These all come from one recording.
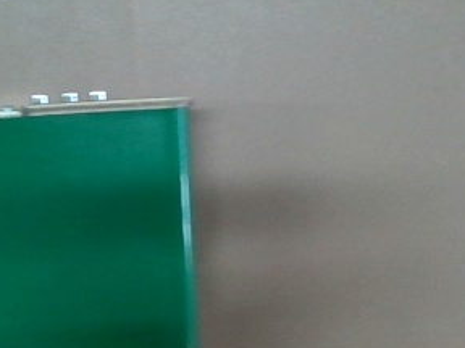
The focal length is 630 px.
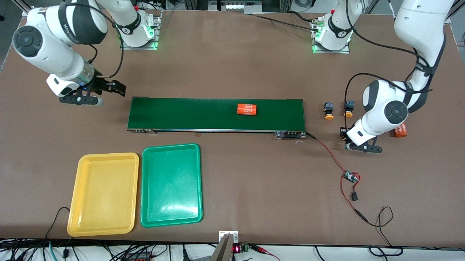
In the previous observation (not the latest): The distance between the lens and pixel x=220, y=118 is 37.7 cm.
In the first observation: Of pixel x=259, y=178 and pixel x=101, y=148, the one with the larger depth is pixel x=259, y=178.
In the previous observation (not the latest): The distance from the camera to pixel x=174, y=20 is 36.6 cm.
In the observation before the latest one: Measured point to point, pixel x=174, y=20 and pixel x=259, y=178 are 10.4 cm apart.
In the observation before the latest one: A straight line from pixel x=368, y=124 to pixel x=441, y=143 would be 4.5 cm long.
